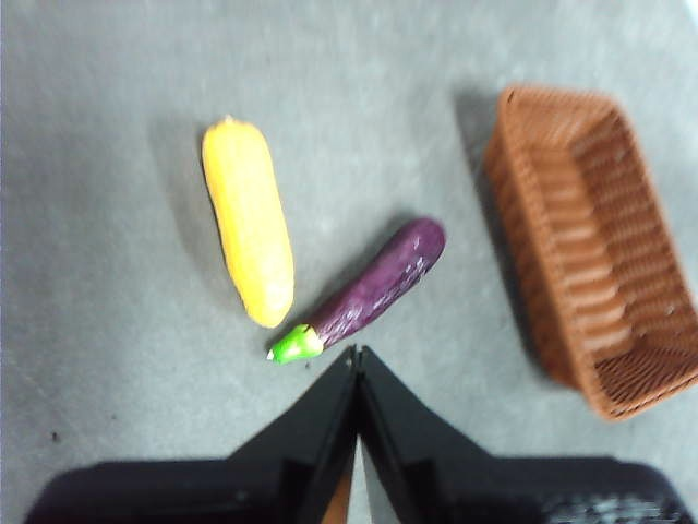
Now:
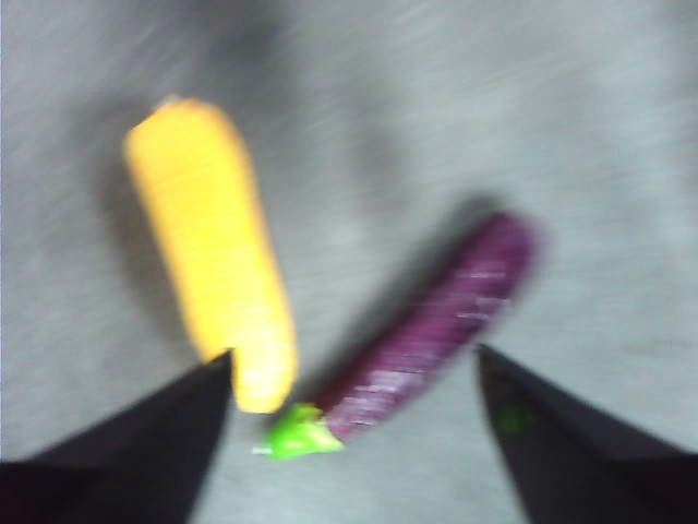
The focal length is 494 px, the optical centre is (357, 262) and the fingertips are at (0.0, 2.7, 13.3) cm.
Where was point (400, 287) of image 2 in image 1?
[356, 261]
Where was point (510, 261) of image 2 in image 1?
[431, 240]
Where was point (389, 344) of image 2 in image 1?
[358, 282]
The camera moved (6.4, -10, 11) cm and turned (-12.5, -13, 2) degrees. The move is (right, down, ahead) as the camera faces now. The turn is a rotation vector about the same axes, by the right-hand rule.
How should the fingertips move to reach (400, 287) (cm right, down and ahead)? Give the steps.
Same point in image 1: (356, 261)
Lens distortion: small
With the camera's turn undone = (356, 261) rotated by (12.5, 13, -2) degrees = (470, 147)
Parallax in y = 147 - 287 = -140 px
Pixels from centre = 147 - 262 = -115 px
Depth = (focal length * move down - pixels from centre * move ahead) / parallax = (494 * (-10) - (-115) * 11) / (-140) = (-4940 - (-1265)) / (-140) = -3675 / (-140) = 26.2 cm
Right of the camera = (x - centre x) * depth / focal length = (400 - 357) * 26.2 / 494 = 2.3 cm
Down from the camera = (y - centre y) * depth / focal length = (287 - 262) * 26.2 / 494 = 1.3 cm
Offset = (right, down, depth) - fingertips = (2.3, 1.3, 26.2) - (0.0, 2.7, 13.3) = (2.3, -1.4, 12.9) cm
Between the fingers? no
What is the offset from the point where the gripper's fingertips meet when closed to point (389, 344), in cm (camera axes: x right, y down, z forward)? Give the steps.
Same point in image 1: (358, 282)
Lens distortion: small
With the camera's turn undone = (358, 282) rotated by (12.5, 13, -2) degrees = (472, 170)
Parallax in y = 170 - 344 = -174 px
Pixels from centre = 170 - 262 = -92 px
Depth = (focal length * move down - pixels from centre * move ahead) / parallax = (494 * (-10) - (-92) * 11) / (-174) = (-4940 - (-1012)) / (-174) = -3928 / (-174) = 22.6 cm
Right of the camera = (x - centre x) * depth / focal length = (389 - 357) * 22.6 / 494 = 1.5 cm
Down from the camera = (y - centre y) * depth / focal length = (344 - 262) * 22.6 / 494 = 3.8 cm
Offset = (right, down, depth) - fingertips = (1.5, 3.8, 22.6) - (0.0, 2.7, 13.3) = (1.5, 1.1, 9.3) cm
Between the fingers? no
